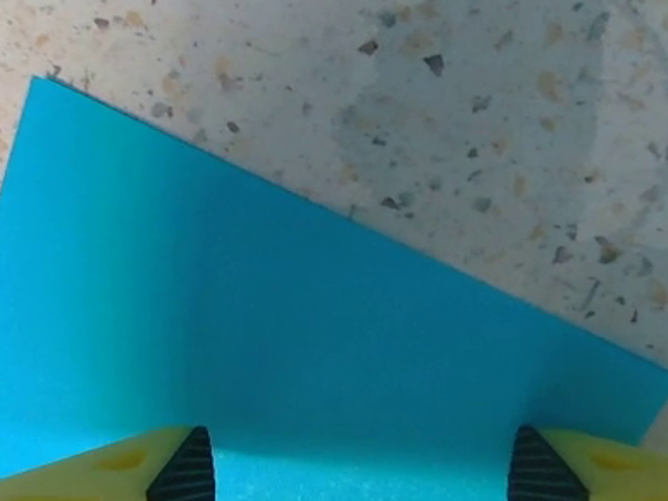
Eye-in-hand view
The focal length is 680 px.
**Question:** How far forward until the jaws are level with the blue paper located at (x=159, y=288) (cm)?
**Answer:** Approximately 1.3 cm.

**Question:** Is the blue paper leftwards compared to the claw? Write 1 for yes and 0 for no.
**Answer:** 1

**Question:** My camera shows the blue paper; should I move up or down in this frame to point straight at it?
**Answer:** Up.

